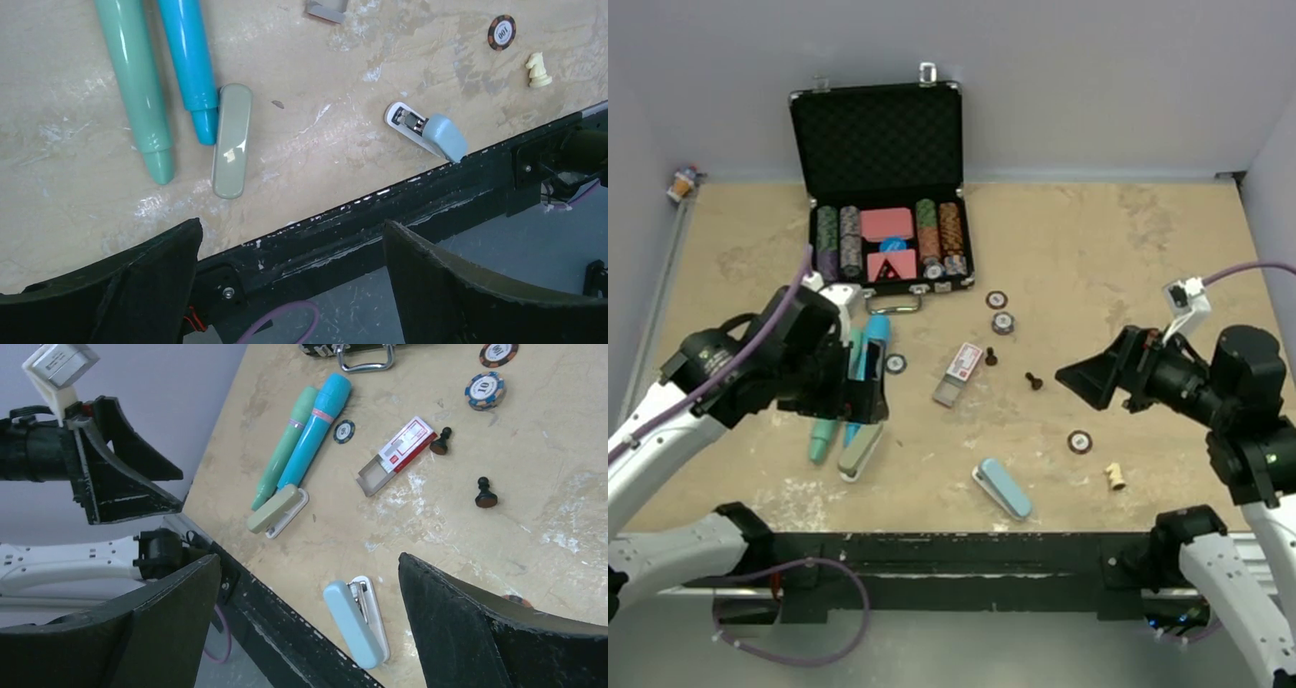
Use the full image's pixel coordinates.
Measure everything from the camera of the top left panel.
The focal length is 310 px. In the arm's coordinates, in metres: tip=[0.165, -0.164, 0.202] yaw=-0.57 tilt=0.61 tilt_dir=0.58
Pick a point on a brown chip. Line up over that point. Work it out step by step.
Brown chip: at (502, 32)
Spot straight below the gripper: (248, 145)
Error right in the image ≈ 0.308 m
Error up in the image ≈ 0.127 m
Image right, in the arm's axes = (cos(yaw), sin(yaw)) = (cos(-0.57), sin(-0.57)) = (0.842, -0.540)
Image up, in the arm's axes = (-sin(yaw), cos(yaw)) = (0.540, 0.842)
Move = error right · image right + error up · image up = 0.308 · (0.842, -0.540) + 0.127 · (0.540, 0.842) = (0.328, -0.059) m
Target = tip + move = (0.165, -0.164) + (0.328, -0.059) = (0.493, -0.223) m
Length of the move = √(0.328² + (-0.059)²) = 0.333 m
Lined up before the move (within 0.02 m)? 0.333 ≥ 0.02, so no
